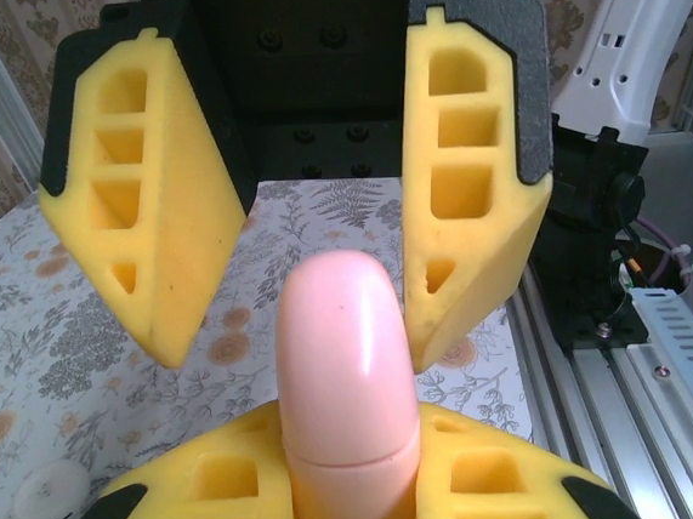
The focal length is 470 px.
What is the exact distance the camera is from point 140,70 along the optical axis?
0.093 metres

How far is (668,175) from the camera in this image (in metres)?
0.588

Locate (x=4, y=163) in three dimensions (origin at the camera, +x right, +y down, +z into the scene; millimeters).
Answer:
(-550, -155, 749)

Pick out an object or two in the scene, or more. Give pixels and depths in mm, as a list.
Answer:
- pink charging case (347, 388): 62 mm
- small pale round bud (51, 497): 319 mm

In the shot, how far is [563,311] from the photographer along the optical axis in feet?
1.359

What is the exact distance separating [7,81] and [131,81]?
81.5 centimetres

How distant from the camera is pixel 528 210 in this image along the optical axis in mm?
80

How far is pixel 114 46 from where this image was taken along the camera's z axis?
9.5 centimetres

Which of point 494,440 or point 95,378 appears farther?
point 95,378

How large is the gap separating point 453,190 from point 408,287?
0.021 meters

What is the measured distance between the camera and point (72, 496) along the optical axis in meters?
0.322

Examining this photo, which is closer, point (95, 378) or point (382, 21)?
point (382, 21)

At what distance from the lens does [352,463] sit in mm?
61

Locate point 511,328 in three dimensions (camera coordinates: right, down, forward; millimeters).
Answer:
(147, 61, 420)

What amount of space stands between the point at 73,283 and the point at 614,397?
0.566 metres

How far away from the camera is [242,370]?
16.40 inches

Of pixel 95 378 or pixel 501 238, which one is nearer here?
pixel 501 238

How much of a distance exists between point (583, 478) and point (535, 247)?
0.416m
